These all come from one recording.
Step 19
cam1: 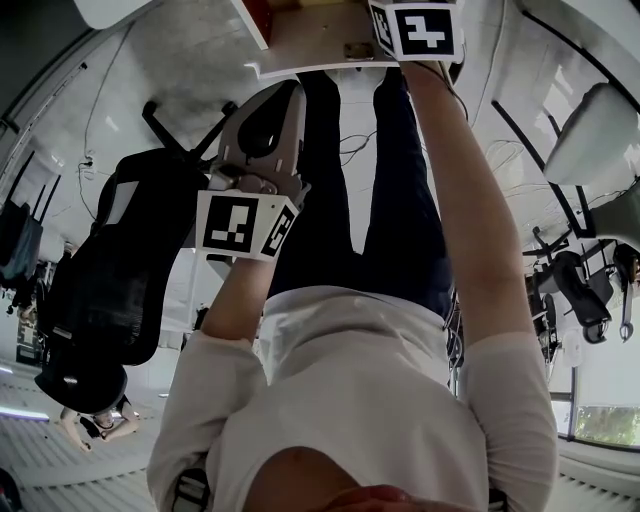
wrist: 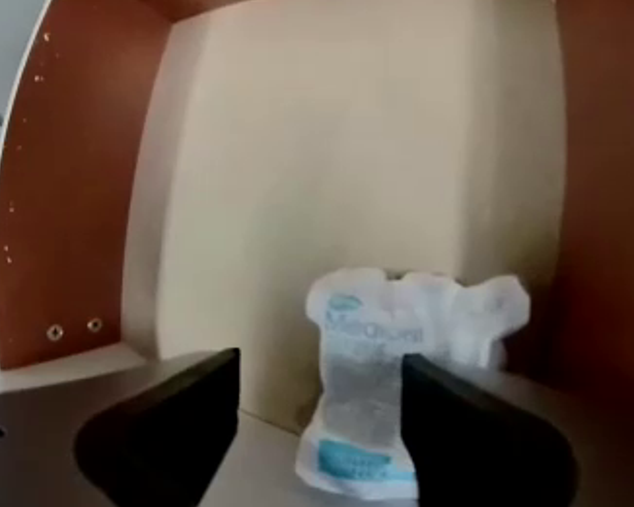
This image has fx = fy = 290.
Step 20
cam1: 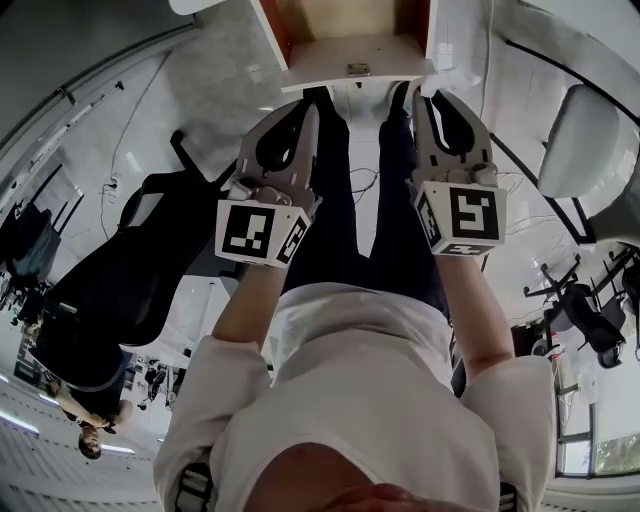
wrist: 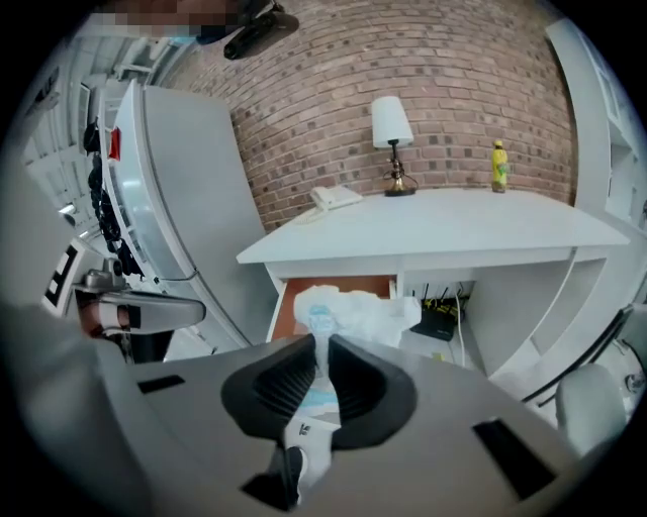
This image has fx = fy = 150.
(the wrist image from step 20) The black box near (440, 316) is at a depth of 786 mm.
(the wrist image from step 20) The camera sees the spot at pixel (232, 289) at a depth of 646 mm.
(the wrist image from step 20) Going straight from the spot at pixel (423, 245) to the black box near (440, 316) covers 903 mm.
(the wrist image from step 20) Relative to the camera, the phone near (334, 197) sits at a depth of 544 mm.
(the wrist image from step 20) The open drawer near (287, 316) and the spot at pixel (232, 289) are 424 mm apart.
